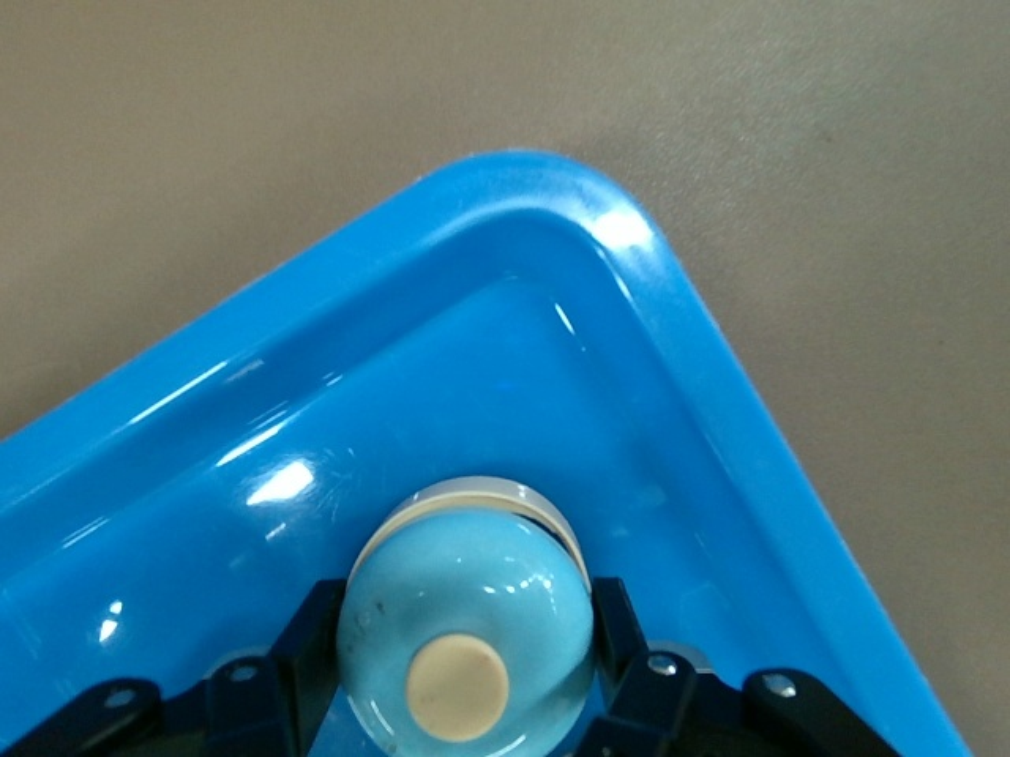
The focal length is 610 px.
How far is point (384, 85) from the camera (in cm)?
16.5
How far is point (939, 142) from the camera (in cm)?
16.0
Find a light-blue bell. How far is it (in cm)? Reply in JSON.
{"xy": [467, 619], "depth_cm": 11.8}
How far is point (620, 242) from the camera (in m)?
0.13
